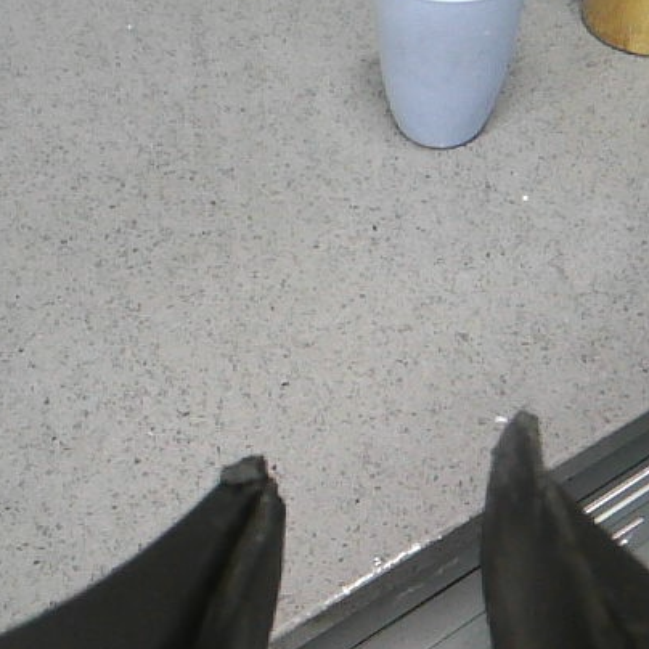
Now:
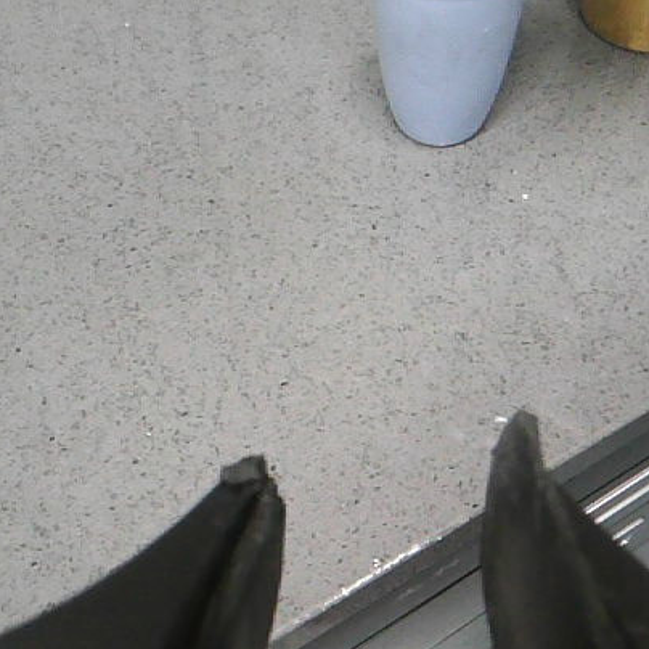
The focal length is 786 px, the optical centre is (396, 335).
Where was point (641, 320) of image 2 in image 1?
[641, 321]
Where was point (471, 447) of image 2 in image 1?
[471, 447]
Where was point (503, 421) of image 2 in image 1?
[504, 421]
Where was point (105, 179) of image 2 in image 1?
[107, 180]
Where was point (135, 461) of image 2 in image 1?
[137, 461]
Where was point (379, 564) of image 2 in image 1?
[380, 563]
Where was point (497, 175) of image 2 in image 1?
[497, 177]
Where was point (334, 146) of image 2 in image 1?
[335, 148]
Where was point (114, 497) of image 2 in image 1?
[116, 496]
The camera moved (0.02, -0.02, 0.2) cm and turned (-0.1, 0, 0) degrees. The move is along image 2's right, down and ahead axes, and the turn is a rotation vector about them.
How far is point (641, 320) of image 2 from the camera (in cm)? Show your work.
Match in image 1: (641, 321)
Lens distortion: small
With the camera's turn undone = (641, 321) rotated by (0.1, 0, 0) degrees = (641, 320)
Disparity in x = 641 - 641 = 0 px, too small to triangulate
Estimated depth ≈ 38.4 cm
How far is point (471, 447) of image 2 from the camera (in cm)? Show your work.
Match in image 1: (471, 447)
Lens distortion: small
With the camera's turn undone = (471, 447) rotated by (0.1, 0, 0) degrees = (471, 446)
Disparity in y = 446 - 447 = -1 px, too small to triangulate
Estimated depth ≈ 35.0 cm
